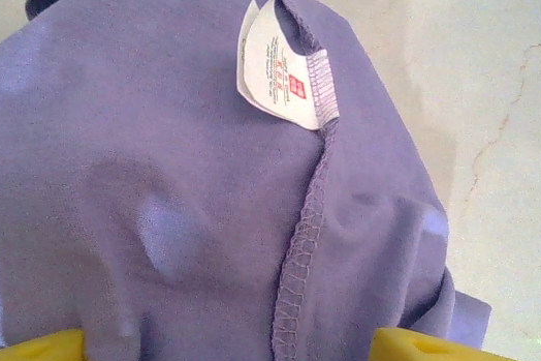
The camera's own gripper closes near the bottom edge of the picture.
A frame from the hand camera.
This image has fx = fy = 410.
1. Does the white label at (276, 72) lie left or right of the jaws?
From what I can see, right.
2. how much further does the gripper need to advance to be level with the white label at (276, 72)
5.0 cm ahead.
